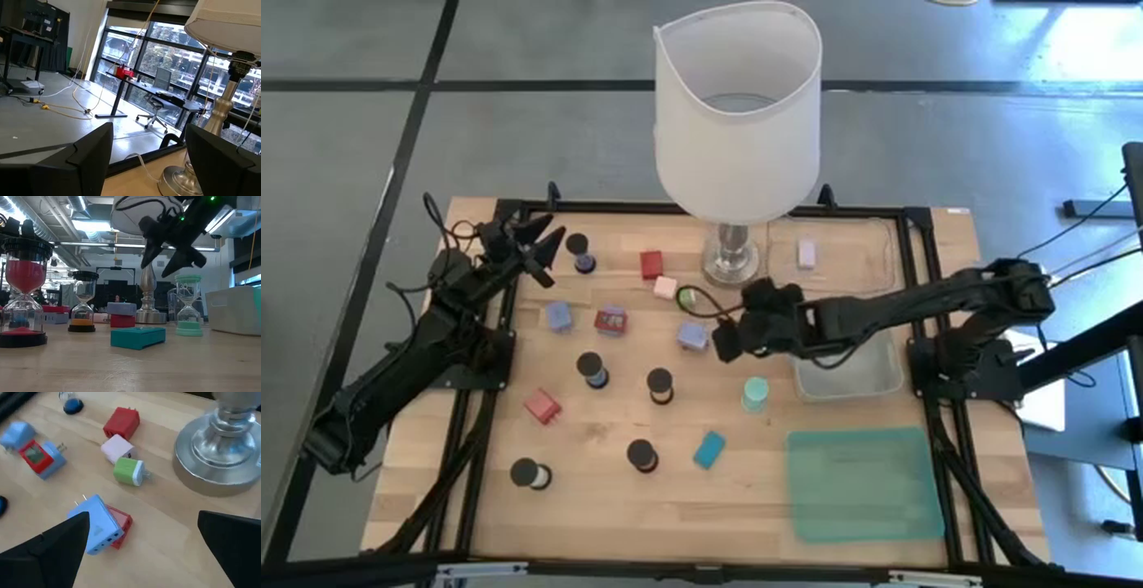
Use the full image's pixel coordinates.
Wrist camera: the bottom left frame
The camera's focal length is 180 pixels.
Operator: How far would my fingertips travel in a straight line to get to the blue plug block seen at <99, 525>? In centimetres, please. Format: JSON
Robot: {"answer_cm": 10.1}
